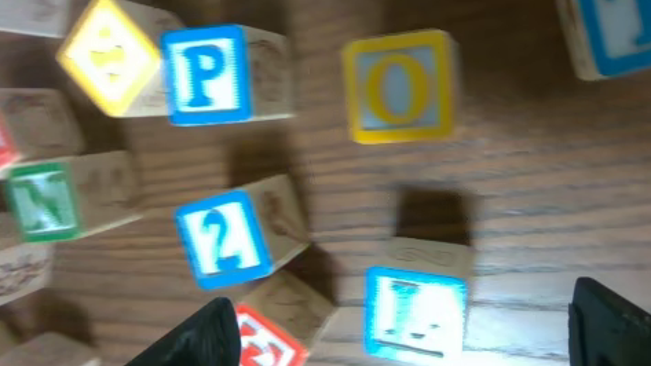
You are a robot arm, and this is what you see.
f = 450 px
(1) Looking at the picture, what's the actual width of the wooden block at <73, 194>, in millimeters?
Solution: about 30 millimeters
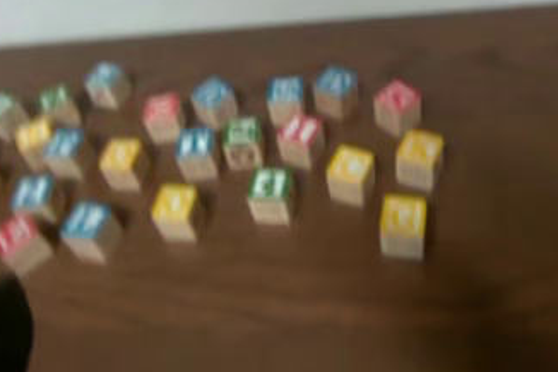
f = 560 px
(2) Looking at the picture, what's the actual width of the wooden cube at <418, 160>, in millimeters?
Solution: about 32 millimeters
